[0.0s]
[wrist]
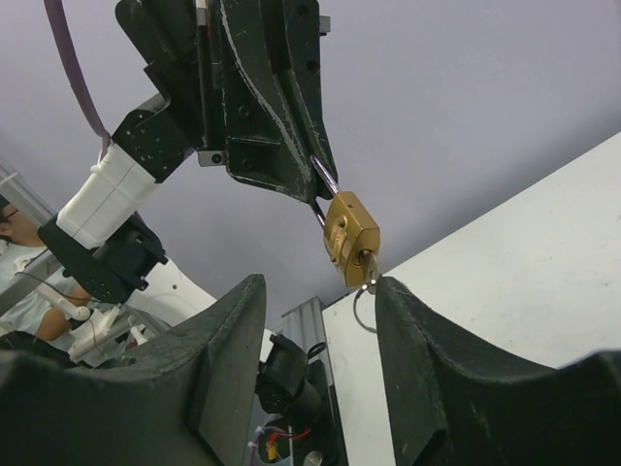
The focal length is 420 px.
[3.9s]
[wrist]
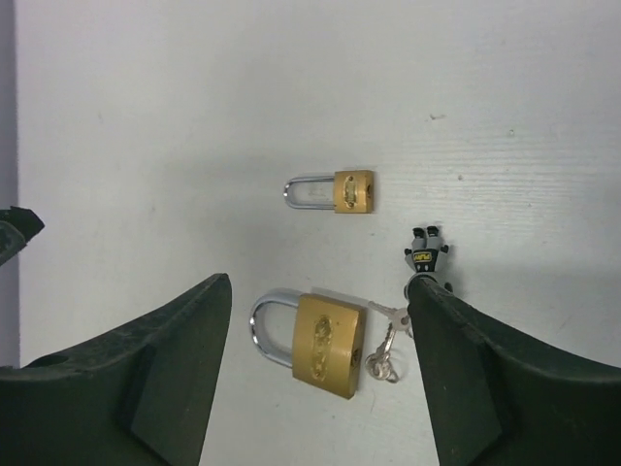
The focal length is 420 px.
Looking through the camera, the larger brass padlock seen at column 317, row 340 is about thirty-one centimetres away.
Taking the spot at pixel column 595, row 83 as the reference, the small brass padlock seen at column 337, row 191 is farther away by eight centimetres.
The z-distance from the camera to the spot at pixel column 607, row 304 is twenty-two centimetres.
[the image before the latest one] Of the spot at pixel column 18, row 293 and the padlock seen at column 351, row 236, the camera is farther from the spot at pixel column 18, row 293.
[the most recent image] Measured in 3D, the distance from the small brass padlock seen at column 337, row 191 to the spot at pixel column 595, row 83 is sixteen centimetres.
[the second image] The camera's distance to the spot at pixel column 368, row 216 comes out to thirty centimetres.
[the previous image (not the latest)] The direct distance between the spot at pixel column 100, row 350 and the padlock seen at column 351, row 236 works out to one hundred fifty-one centimetres.
